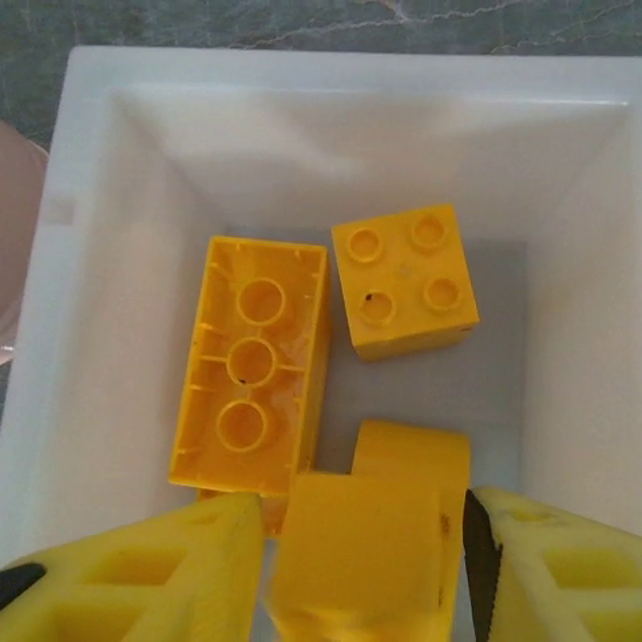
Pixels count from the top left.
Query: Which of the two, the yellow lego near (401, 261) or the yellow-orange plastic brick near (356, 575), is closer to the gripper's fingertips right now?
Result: the yellow-orange plastic brick
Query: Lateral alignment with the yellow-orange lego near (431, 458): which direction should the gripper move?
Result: right
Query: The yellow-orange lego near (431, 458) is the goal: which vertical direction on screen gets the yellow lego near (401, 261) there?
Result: down
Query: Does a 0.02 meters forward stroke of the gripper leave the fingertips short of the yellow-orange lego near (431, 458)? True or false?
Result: true
